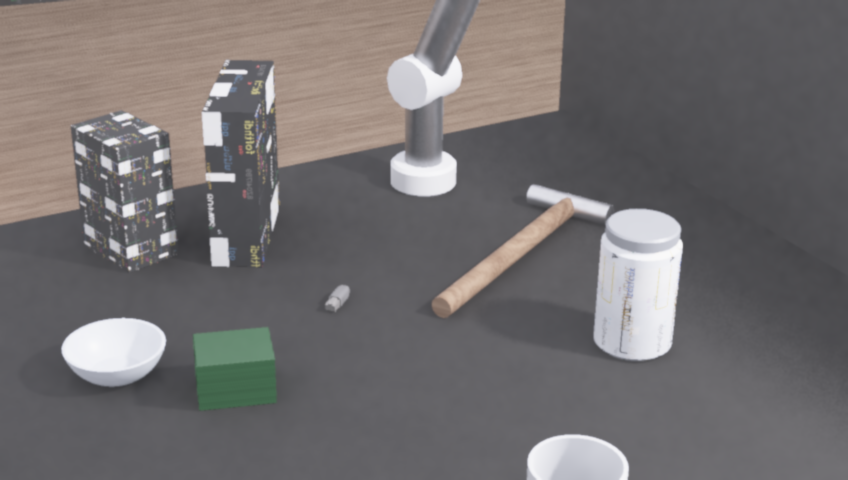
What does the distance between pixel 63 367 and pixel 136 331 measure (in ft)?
0.268

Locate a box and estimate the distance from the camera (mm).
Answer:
[241,162], 1556 mm

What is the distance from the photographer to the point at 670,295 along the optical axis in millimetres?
1416

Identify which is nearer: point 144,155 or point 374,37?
point 144,155

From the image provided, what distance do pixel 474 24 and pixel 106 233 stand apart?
9.524 feet

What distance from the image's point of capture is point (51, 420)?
133.5 cm

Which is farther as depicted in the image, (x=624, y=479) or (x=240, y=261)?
(x=240, y=261)

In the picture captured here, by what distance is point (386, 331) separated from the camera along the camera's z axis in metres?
1.492

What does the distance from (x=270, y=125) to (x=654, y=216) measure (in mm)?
495

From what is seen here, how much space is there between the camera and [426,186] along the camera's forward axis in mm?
1784

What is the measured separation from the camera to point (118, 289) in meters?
1.566

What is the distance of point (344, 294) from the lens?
1539 millimetres

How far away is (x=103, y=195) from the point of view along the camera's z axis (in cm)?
158.4

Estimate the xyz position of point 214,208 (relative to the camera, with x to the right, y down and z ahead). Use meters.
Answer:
(-0.240, -0.036, 1.583)

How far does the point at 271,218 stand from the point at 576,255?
0.373 meters

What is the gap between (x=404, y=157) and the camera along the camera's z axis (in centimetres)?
182.0

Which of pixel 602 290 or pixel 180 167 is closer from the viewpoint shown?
pixel 602 290

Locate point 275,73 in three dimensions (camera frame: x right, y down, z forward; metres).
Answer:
(-0.425, -0.477, 3.963)
